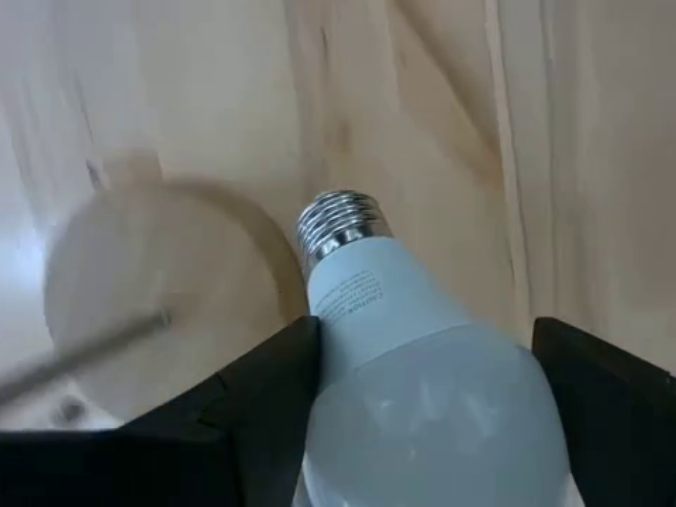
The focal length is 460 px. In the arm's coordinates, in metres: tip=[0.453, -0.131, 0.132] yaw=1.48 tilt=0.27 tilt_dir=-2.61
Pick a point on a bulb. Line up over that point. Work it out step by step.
Bulb: pixel (434, 427)
Going straight down, the gripper lands at: (429, 336)
Error right in the image ≈ 0.003 m
Error up in the image ≈ -0.009 m
Image right, in the arm's axes = (cos(yaw), sin(yaw)) = (cos(1.48), sin(1.48)) = (0.091, 0.996)
Image up, in the arm's axes = (-sin(yaw), cos(yaw)) = (-0.996, 0.091)
Move = error right × image right + error up × image up = 0.003 × (0.091, 0.996) + (-0.009) × (-0.996, 0.091) = (0.009, 0.002) m
Target = tip + move = (0.453, -0.131) + (0.009, 0.002) = (0.462, -0.129) m
Distance to move = √(0.009² + 0.002²) = 0.009 m
Lined up to begin with (within 0.02 m)? 0.009 < 0.02, so yes
